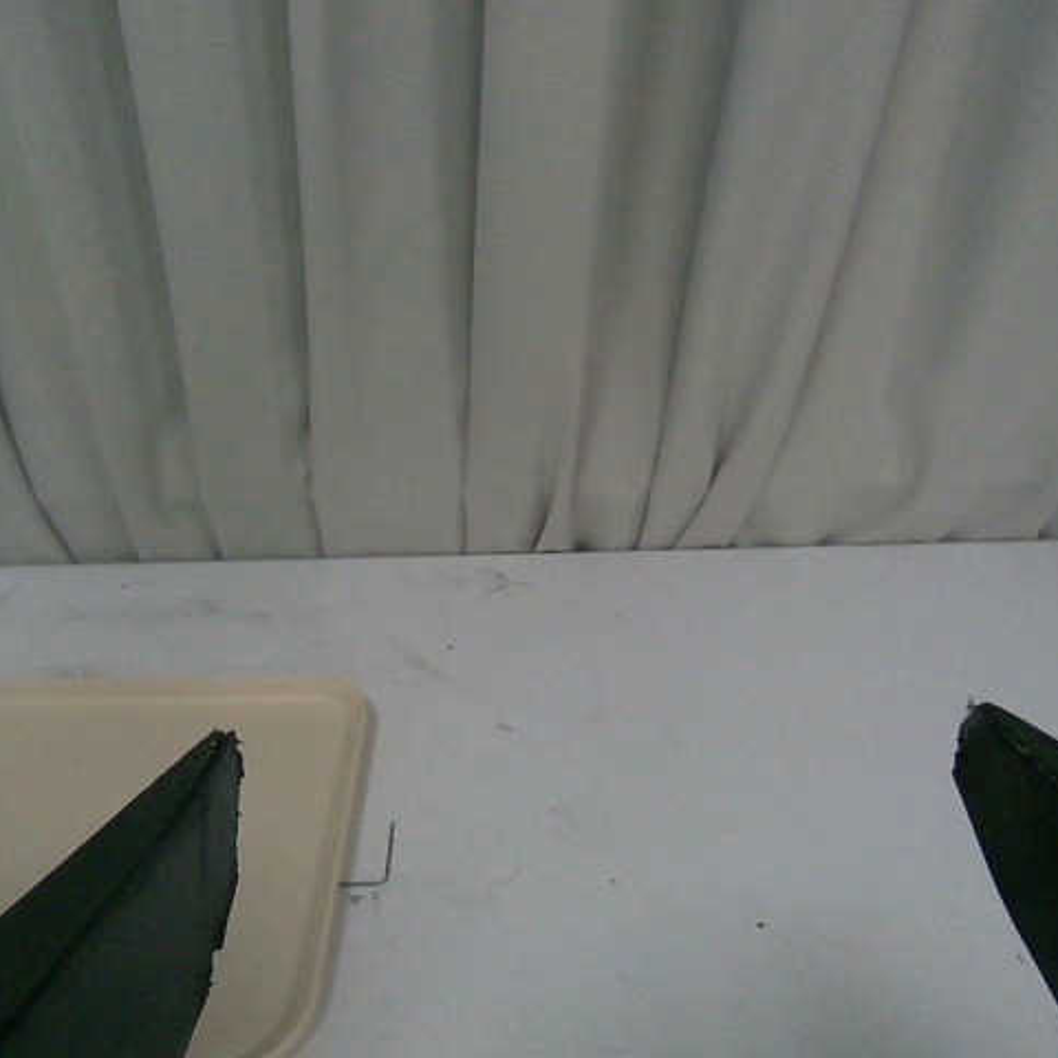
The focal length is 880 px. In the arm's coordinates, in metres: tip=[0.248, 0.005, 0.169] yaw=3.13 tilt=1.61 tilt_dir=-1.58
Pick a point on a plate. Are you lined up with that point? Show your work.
Plate: pixel (7, 816)
Going straight down, the gripper lands: below the image
Offset right in the image ≈ -0.248 m
Offset up in the image ≈ 0.230 m
Image right, in the arm's axes = (cos(yaw), sin(yaw)) = (cos(3.13), sin(3.13)) = (-1.000, 0.012)
Image up, in the arm's axes = (-sin(yaw), cos(yaw)) = (-0.012, -1.000)
Move = offset right × image right + offset up × image up = -0.248 × (-1.000, 0.012) + 0.230 × (-0.012, -1.000) = (0.245, -0.233) m
Target = tip + move = (0.248, 0.005) + (0.245, -0.233) = (0.493, -0.228) m
Distance to move = √(0.245² + (-0.233)²) = 0.338 m
Lined up (within 0.02 m)? 0.338 ≥ 0.02, so no
